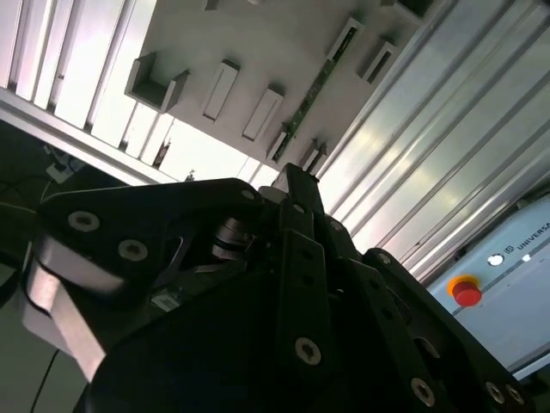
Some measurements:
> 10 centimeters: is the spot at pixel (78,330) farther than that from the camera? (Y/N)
N
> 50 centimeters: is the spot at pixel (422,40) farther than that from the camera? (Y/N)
N
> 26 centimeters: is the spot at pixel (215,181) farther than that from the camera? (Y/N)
N
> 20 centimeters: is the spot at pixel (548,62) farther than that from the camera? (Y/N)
Y
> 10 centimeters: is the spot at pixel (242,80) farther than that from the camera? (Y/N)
Y
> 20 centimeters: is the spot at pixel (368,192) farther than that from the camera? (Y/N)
Y
